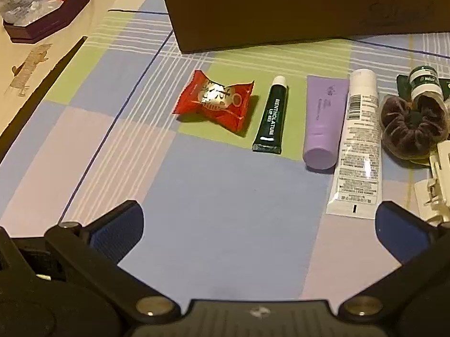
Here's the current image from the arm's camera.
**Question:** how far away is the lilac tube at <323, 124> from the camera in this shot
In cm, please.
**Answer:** 29.8 centimetres, roughly.

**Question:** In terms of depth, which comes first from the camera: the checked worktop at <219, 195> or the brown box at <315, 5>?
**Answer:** The checked worktop, I think.

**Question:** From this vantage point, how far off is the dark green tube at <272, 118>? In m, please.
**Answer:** I'd estimate 0.327 metres.

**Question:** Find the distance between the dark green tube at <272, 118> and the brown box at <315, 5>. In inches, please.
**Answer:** 5.4 inches or so.

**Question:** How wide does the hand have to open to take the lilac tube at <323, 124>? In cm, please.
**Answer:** That'd be about 3.2 centimetres.

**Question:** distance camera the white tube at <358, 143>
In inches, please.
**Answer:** Around 11.7 inches.

